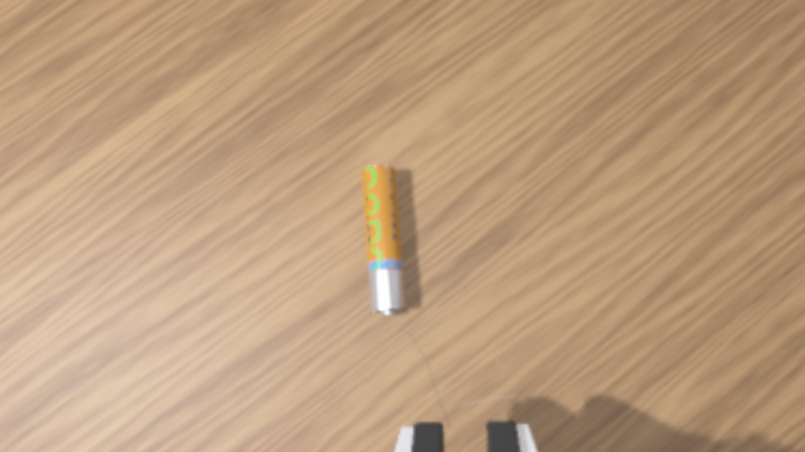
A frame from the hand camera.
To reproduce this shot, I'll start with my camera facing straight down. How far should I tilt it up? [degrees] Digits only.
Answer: 12
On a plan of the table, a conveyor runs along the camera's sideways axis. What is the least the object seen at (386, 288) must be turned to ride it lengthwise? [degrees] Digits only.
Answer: 86
